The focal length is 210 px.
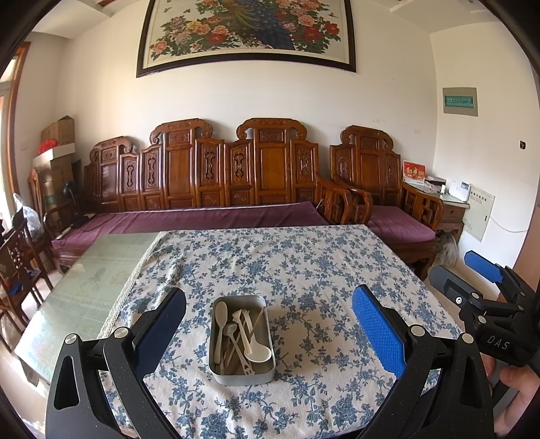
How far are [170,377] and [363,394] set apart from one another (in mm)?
384

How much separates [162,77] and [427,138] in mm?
2479

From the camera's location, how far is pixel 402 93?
1313 mm

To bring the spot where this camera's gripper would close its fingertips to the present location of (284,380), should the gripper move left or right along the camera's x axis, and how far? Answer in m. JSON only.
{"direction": "right", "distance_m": 0.029}

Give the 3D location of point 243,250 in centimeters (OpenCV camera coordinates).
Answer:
(-9.7, 7.4, 76.1)

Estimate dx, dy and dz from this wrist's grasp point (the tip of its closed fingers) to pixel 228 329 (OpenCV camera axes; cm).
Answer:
(-9.1, 18.6, 28.8)

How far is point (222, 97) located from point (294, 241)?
1.233 metres

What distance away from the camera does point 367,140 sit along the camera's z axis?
4.801 ft

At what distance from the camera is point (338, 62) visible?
3.929ft

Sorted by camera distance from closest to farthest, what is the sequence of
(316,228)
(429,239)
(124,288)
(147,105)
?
1. (124,288)
2. (316,228)
3. (429,239)
4. (147,105)

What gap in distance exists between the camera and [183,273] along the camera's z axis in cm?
62.0

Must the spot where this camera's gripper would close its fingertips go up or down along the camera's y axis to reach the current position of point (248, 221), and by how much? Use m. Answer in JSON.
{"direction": "up", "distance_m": 0.089}

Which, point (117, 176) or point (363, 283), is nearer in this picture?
point (363, 283)

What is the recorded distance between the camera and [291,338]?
1.387 ft

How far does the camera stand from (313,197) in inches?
61.02

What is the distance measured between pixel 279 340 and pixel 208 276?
310mm

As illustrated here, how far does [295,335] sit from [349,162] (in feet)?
4.767

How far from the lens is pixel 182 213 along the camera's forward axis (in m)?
1.368

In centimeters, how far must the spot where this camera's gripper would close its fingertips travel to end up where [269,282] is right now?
48.6

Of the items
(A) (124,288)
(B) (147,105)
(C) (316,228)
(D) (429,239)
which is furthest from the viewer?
(B) (147,105)

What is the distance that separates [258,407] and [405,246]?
47.22 inches

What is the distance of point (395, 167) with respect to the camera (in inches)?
60.25

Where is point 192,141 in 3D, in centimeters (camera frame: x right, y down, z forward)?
(-57.3, -65.5, 137.7)

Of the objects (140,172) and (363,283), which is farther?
(140,172)

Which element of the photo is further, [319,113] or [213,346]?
[319,113]

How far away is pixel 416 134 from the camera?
147.3 cm

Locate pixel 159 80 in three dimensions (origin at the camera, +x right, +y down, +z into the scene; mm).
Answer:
(-877, -1190, 1161)
